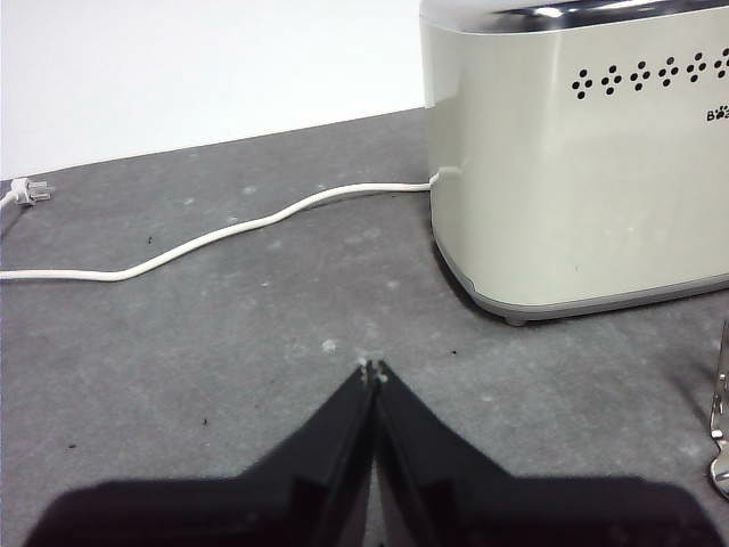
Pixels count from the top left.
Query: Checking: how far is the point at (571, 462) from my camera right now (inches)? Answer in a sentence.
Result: The depth of the point at (571, 462) is 9.4in.
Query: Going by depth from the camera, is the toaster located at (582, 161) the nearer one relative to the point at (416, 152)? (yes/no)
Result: Yes
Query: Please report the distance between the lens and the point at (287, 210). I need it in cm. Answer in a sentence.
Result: Looking through the camera, the point at (287, 210) is about 50.2cm away.
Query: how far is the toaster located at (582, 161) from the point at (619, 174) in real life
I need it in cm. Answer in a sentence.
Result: The distance of the point at (619, 174) from the toaster located at (582, 161) is about 2.1cm.
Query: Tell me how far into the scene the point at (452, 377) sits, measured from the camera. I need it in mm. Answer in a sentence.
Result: The camera is separated from the point at (452, 377) by 293mm.
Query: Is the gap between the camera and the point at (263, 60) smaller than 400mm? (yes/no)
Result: No
